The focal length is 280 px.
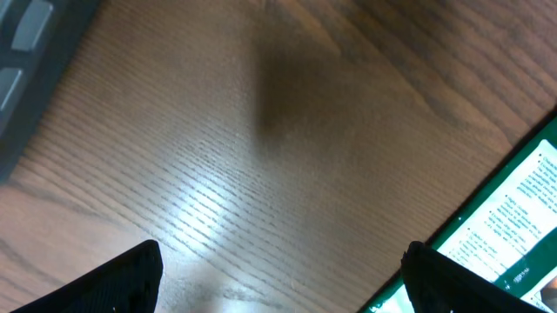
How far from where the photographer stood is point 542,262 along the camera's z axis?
19.7cm

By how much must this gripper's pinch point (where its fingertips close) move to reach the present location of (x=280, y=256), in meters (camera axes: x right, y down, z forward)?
(0.001, 0.039, 0.111)

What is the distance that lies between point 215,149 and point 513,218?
0.212m

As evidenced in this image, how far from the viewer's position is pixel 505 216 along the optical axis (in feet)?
0.638

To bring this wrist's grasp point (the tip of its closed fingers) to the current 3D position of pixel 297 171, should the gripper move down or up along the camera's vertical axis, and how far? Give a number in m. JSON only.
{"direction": "up", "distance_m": 0.024}

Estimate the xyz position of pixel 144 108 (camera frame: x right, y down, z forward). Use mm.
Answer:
(-91, -33, 187)

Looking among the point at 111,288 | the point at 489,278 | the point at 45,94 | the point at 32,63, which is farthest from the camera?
the point at 489,278

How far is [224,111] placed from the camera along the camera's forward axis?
189 mm

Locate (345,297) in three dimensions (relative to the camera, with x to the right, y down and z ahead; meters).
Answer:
(0.049, 0.107, 0.213)

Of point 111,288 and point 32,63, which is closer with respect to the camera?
point 111,288

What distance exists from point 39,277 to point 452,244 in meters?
0.301

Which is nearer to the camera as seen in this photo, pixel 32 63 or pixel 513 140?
pixel 32 63

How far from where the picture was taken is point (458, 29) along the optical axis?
183 mm

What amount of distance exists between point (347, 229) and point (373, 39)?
0.132 m

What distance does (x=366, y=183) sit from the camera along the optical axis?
0.199 meters

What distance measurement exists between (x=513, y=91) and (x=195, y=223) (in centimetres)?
23.8

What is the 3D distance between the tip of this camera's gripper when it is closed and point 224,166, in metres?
0.110

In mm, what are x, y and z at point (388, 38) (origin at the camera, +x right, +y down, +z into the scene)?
(70, -77, 183)

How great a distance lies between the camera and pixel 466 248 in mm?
199

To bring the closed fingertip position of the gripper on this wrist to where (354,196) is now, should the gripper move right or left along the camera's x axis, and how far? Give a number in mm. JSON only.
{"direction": "right", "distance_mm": 53}

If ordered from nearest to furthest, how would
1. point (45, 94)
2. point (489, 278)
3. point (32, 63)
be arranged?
point (32, 63), point (45, 94), point (489, 278)

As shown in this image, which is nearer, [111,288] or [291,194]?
[111,288]

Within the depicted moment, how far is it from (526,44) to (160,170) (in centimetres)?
26.1

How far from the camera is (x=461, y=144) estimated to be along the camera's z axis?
19.6 cm

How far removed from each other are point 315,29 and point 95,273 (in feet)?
0.563

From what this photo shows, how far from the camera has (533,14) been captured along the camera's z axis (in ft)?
0.601

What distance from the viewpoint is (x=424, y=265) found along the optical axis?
0.082 m
